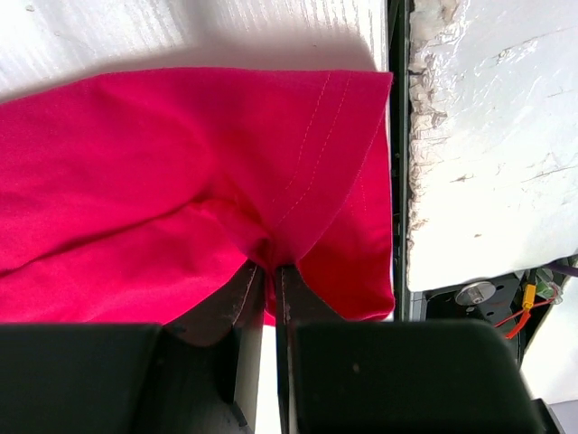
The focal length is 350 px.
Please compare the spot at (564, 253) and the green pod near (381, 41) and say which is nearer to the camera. not in frame
Estimate how far the cloth near (172, 172) lies from the spot at (484, 169) in the physical scene. Roughly is fine. 16 cm
How far is the spot at (542, 117) from me, looking through this camera? Roughly is fine. 17 cm
Locate a white ledge and estimate the distance from the camera (cm). (488, 136), 17 cm
